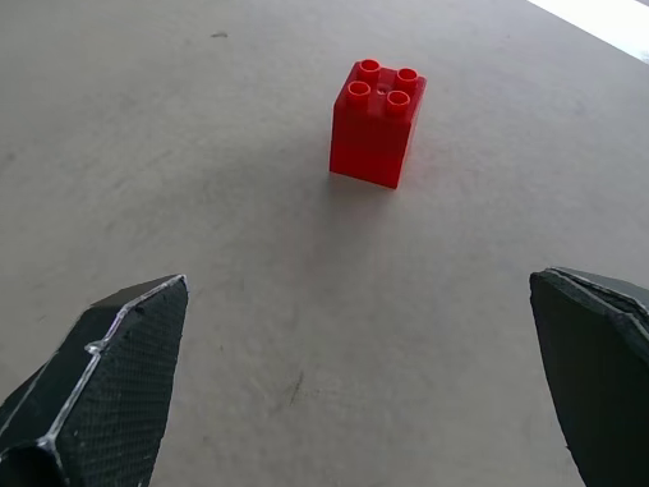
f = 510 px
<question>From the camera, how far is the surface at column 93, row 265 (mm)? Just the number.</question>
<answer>183</answer>
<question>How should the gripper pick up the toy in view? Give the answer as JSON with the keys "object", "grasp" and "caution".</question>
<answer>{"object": "red toy brick", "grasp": "close the fingers on two opposite flat sides, below the studs", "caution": "centre it between the fingers first so it isn't knocked over"}</answer>
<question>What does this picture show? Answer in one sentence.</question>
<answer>A red toy building brick with four round studs on top stands on a plain grey surface, with two dark gripper fingers at the lower left and right edges.</answer>
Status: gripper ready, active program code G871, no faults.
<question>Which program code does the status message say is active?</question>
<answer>G871</answer>
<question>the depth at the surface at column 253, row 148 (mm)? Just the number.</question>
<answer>219</answer>
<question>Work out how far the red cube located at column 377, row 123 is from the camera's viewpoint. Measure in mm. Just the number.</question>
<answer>187</answer>
